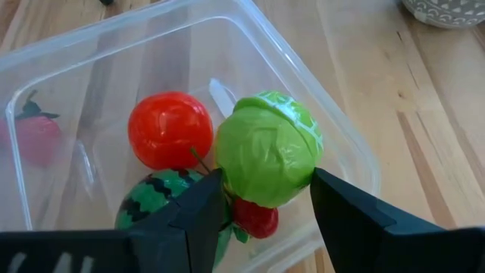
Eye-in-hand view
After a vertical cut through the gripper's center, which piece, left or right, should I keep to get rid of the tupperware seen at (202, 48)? right
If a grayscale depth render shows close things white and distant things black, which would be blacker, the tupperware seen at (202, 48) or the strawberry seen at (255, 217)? the tupperware
